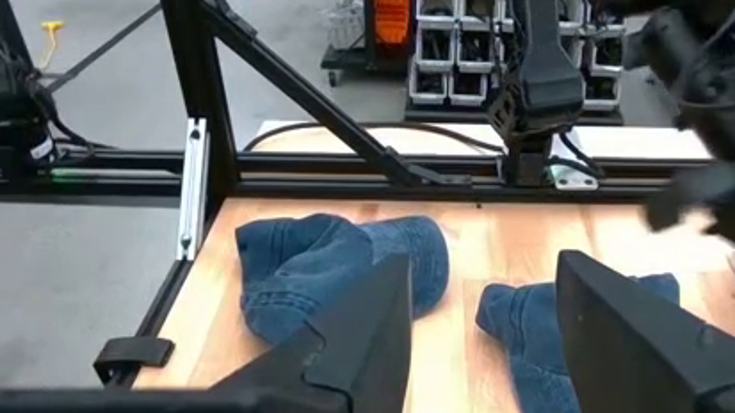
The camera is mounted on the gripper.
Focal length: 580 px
foreground pick, the surface at (483, 237) vs the surface at (575, 11): surface at (483, 237)
foreground pick, the surface at (226, 226) vs the surface at (621, 134): surface at (226, 226)
foreground pick, the surface at (306, 47) vs the surface at (595, 43): surface at (595, 43)
lens-to-surface at (387, 54) distance (feet): 9
the surface at (595, 43) to the surface at (483, 237) dist (feet): 6
true distance the surface at (621, 134) to the surface at (387, 54) (feet): 7
